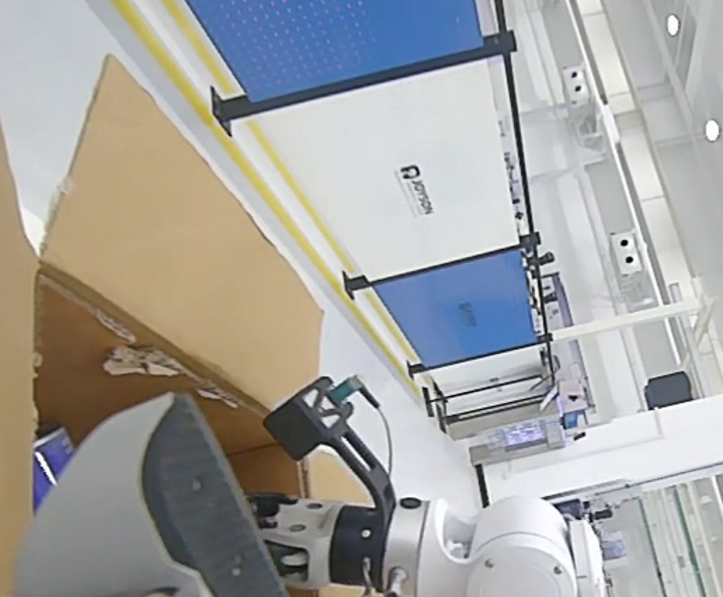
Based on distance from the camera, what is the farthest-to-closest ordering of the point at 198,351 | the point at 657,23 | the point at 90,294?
the point at 657,23 > the point at 198,351 > the point at 90,294

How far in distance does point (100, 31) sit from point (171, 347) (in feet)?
6.530

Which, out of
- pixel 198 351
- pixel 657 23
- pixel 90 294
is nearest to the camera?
pixel 90 294

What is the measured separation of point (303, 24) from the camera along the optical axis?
253.2 cm

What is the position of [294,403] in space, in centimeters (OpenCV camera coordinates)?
(-4.0, 6.4, 42.7)

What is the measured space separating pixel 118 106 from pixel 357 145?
2.653m

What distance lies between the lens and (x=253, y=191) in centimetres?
306.9

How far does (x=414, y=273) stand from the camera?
12.478 ft

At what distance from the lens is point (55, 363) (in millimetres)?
432

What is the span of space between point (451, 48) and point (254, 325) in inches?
91.10

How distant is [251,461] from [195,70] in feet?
7.479

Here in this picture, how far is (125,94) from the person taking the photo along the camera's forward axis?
1.332 feet

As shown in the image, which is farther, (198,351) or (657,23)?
(657,23)

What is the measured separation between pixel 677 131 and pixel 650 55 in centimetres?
101.3

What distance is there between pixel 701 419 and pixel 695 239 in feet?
8.028

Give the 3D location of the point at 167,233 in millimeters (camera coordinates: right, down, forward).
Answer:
(-108, -35, 436)

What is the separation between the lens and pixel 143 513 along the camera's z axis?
8.9 cm

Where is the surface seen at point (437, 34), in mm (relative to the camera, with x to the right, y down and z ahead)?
(275, -929, 2551)

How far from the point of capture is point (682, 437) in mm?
5556

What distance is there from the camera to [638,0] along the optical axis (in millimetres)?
8136

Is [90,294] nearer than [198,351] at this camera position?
Yes

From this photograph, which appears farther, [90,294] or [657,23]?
[657,23]

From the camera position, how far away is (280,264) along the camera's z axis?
0.575 m
